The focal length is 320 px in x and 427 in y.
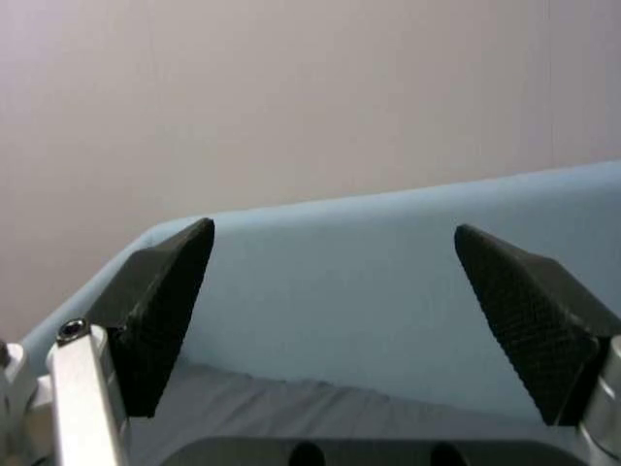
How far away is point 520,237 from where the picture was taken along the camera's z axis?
0.636 metres

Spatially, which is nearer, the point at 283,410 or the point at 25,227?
the point at 283,410

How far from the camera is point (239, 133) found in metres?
1.002

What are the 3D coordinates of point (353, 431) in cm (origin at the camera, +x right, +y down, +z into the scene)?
(9.1, 29.2, 63.0)

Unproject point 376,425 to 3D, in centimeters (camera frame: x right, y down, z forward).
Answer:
(14.0, 28.6, 63.7)

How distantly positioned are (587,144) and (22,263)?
89.25 inches

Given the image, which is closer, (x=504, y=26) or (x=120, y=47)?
(x=504, y=26)

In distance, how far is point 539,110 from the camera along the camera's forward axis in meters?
0.699

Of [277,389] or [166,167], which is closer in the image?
[277,389]

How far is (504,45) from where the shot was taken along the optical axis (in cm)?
70.5

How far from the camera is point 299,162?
3.071 ft

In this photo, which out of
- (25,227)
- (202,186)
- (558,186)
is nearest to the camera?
(558,186)

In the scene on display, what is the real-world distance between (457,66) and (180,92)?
85.1 cm

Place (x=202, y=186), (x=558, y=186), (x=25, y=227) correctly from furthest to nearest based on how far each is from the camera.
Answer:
(x=25, y=227) → (x=202, y=186) → (x=558, y=186)

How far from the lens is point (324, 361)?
0.827 meters

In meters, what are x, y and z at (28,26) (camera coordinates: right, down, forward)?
(-1.163, -0.657, 1.306)

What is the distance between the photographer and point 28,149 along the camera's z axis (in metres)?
1.434

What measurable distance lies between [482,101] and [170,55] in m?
0.958

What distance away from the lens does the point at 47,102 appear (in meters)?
1.336

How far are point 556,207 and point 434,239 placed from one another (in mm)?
228

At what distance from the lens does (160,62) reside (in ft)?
3.537

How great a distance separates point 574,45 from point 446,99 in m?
0.252

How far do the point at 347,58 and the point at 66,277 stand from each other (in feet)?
4.869
